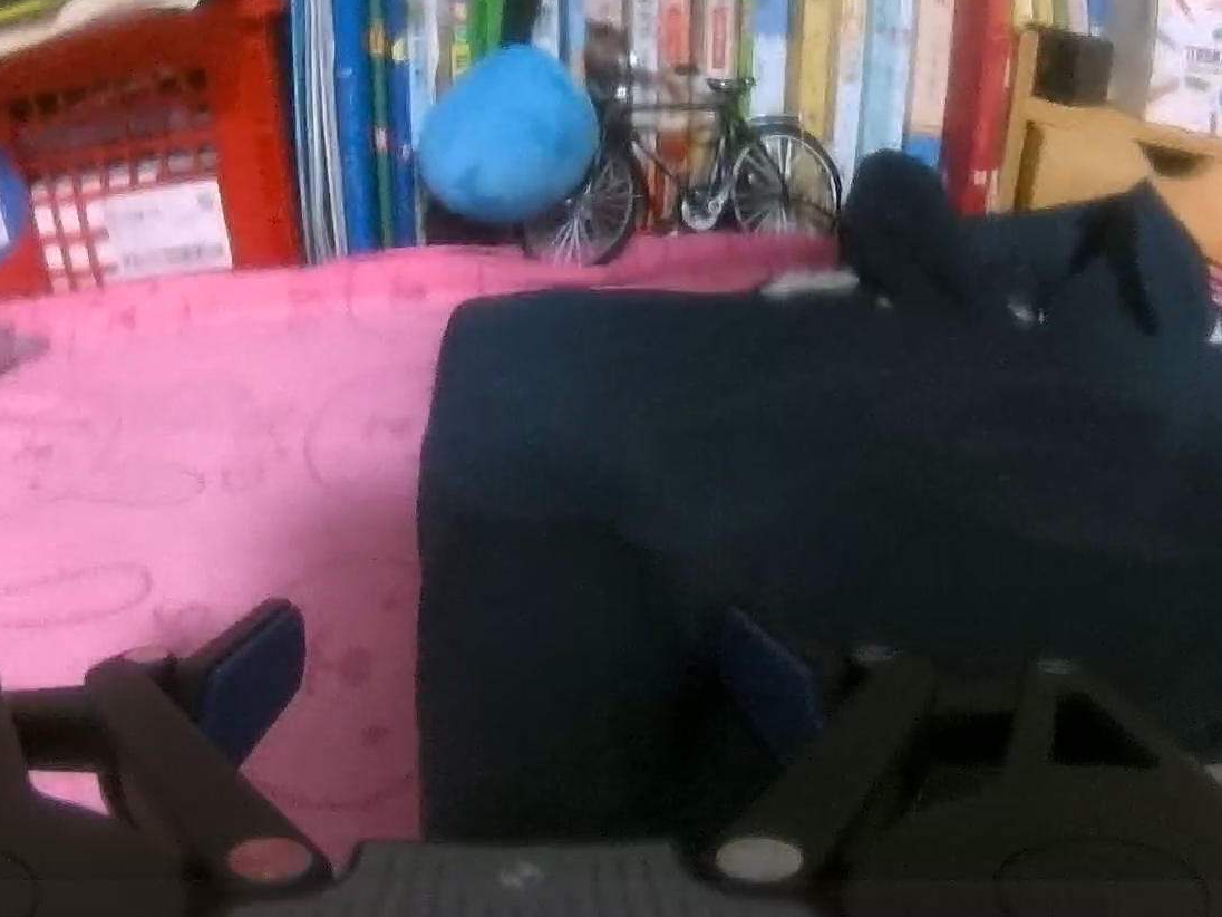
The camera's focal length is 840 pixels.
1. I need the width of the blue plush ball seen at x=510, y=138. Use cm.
Roughly 7.4 cm.
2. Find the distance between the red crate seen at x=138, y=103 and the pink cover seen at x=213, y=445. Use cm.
Roughly 16.6 cm.
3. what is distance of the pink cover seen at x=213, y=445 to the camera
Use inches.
Roughly 10.0 in.
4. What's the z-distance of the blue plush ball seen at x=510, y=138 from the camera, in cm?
Roughly 31.6 cm.
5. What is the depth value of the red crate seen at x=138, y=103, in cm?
Roughly 31.2 cm.
